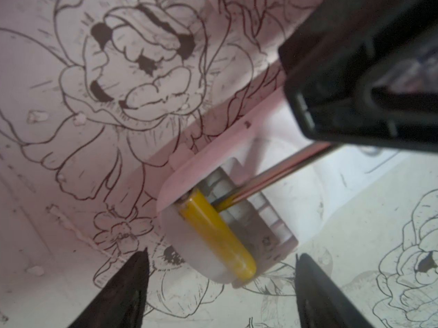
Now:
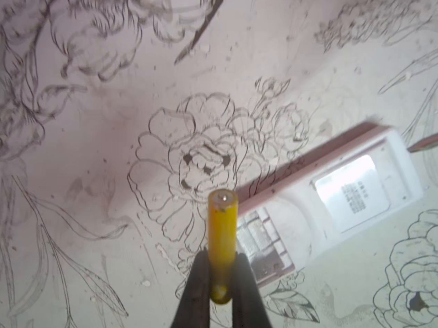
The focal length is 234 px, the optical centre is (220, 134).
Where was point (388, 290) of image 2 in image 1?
[399, 252]
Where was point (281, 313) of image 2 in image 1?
[261, 291]
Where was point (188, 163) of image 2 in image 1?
[104, 45]
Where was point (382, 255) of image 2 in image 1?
[404, 209]
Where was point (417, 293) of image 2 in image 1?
[430, 253]
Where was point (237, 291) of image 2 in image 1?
on the gripper
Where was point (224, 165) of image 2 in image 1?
[182, 56]
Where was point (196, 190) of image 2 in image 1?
[124, 104]
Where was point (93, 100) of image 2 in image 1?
out of view
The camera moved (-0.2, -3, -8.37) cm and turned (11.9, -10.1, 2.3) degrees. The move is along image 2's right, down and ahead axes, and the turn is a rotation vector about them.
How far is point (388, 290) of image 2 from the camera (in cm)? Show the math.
In image 1: (399, 252)
Lens distortion: small, but non-square pixels can throw off triangulation
Depth: about 18.7 cm
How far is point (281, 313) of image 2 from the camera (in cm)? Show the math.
In image 1: (261, 291)
Lens distortion: small, but non-square pixels can throw off triangulation
Depth: about 18.9 cm
